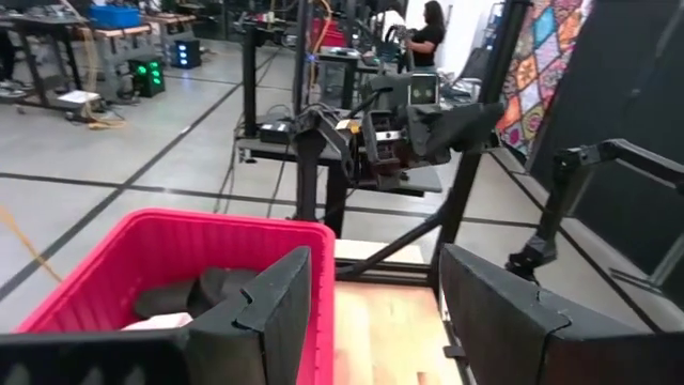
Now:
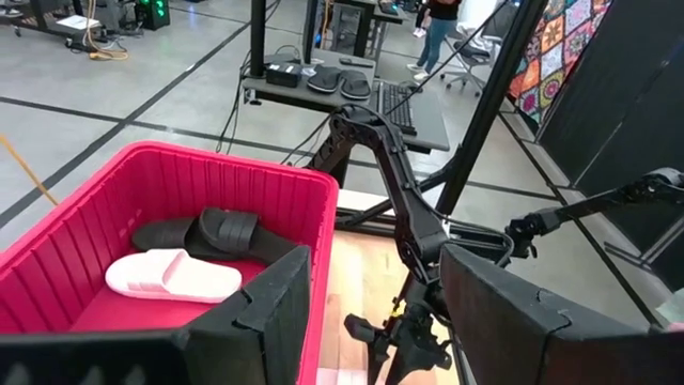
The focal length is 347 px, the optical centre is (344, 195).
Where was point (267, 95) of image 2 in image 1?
[262, 153]
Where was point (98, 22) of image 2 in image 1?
[98, 95]
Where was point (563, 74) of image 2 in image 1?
[542, 107]
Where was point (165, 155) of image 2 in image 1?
[164, 221]
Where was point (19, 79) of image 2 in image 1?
[21, 154]
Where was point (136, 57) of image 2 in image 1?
[133, 124]
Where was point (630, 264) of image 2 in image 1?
[639, 289]
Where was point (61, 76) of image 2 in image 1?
[61, 148]
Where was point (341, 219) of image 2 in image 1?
[342, 270]
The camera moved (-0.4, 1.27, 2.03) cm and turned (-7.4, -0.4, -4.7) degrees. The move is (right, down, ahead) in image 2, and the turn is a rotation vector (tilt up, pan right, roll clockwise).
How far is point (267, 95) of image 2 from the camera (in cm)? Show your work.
In image 1: (262, 153)
Lens distortion: small
Corrected for the turn = (262, 153) rotated by (7.4, 0.4, 4.7) degrees = (268, 100)
Disparity in y = 100 - 95 = 5 px, too small to triangulate
Depth ≈ 125.8 cm
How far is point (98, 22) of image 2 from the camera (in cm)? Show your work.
In image 1: (98, 95)
Lens distortion: small
Corrected for the turn = (98, 95) rotated by (7.4, 0.4, 4.7) degrees = (100, 24)
Disparity in x = 100 - 98 = 2 px, too small to triangulate
Depth ≈ 357.4 cm
